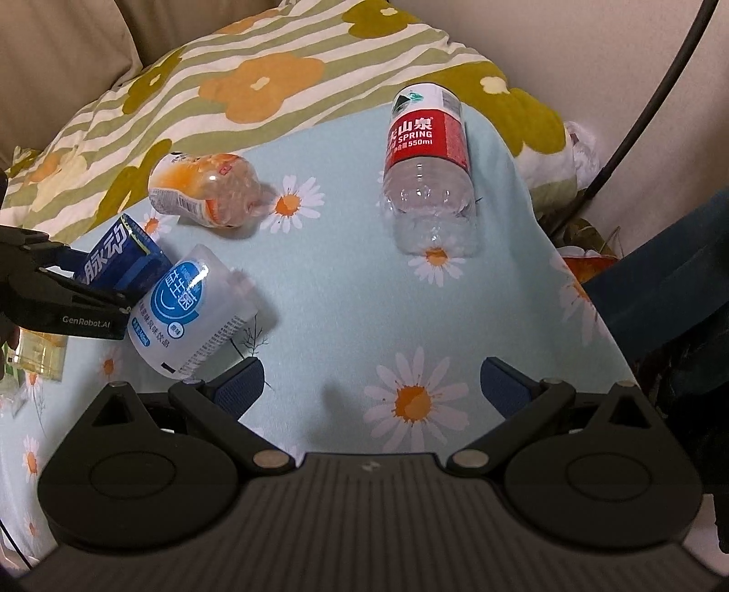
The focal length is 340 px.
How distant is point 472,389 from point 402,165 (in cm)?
14.5

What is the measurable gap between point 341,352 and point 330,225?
9.8cm

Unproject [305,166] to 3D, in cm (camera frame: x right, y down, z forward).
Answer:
(-5.6, -10.2, 28.5)

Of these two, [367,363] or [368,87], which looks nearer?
[367,363]

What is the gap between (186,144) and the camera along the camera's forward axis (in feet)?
1.798

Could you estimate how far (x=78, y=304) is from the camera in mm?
139

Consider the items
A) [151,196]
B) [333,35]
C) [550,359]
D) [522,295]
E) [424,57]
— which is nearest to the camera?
[550,359]

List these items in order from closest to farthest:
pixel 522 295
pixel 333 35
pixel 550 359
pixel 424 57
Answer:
pixel 550 359
pixel 522 295
pixel 424 57
pixel 333 35

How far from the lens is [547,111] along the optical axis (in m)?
0.394

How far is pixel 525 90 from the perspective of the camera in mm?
680

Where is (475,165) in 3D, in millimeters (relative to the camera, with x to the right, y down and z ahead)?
(85, -94, 253)

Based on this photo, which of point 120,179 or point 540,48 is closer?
point 540,48

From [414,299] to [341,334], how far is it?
0.053 m

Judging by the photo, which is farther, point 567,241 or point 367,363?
point 567,241

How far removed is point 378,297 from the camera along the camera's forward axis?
22.8 cm

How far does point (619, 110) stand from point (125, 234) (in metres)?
0.761

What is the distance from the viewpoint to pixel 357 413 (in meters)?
0.198

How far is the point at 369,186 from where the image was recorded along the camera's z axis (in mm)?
267

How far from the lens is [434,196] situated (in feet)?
0.653

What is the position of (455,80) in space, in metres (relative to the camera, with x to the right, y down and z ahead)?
(0.126, -0.296, 0.425)

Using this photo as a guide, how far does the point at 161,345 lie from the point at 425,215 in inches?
7.23

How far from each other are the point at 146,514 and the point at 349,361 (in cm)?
17.9

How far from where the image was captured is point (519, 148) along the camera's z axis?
376 mm
